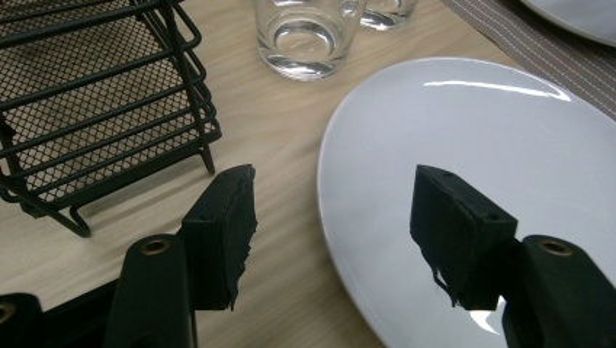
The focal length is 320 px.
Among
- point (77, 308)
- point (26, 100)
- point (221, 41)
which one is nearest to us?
point (77, 308)

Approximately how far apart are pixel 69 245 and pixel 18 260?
19 millimetres

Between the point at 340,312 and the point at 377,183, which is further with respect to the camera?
the point at 377,183

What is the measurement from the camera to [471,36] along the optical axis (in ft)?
0.857

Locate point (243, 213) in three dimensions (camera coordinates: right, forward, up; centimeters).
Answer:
(-1.7, 8.6, -1.1)

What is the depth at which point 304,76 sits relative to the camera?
0.680 ft

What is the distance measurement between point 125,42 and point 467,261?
0.236 meters

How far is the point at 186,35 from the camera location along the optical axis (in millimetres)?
221

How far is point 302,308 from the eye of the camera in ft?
0.461

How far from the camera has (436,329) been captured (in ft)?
0.424

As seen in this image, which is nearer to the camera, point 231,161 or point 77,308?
point 77,308

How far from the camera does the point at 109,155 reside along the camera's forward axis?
161mm

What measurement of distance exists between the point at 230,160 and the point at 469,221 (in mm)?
131

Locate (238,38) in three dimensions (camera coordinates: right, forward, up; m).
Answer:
(-0.049, 0.226, 0.098)

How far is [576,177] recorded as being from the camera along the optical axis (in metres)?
0.187

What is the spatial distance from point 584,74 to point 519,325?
28.4cm

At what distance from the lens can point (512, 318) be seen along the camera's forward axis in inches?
2.63

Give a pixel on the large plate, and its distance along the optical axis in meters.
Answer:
[472,174], 0.182 meters
